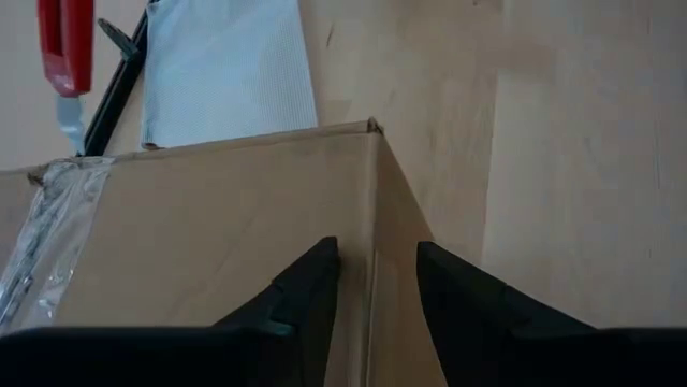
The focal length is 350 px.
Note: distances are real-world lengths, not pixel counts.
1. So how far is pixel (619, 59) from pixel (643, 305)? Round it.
17 centimeters
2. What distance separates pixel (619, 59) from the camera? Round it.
25 centimeters
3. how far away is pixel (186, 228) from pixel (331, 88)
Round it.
24 centimeters
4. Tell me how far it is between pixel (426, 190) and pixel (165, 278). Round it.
20 centimeters
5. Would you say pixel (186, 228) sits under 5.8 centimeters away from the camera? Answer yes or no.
no
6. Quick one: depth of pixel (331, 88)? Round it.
34 centimeters
